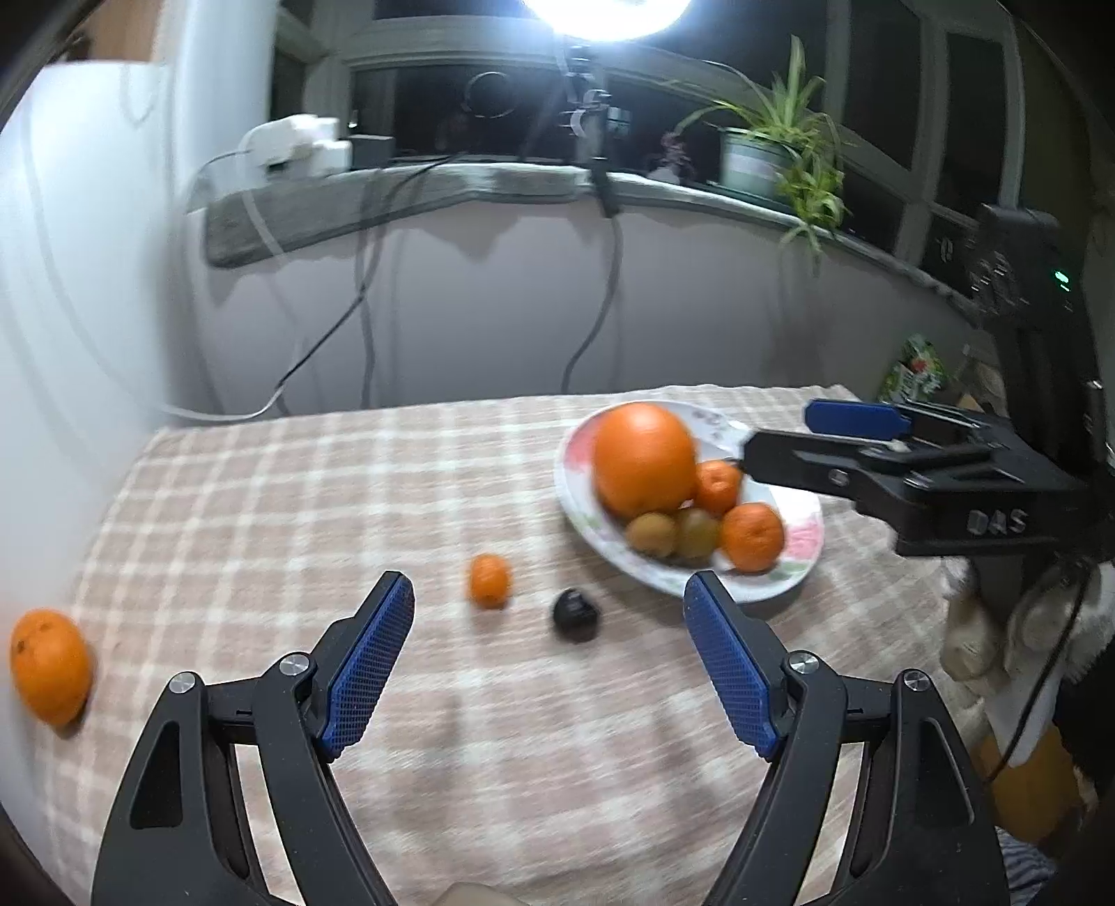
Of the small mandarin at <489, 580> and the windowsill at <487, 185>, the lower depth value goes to the small mandarin.
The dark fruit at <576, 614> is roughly 1.0 in across.
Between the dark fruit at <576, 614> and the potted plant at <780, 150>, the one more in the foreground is the dark fruit.
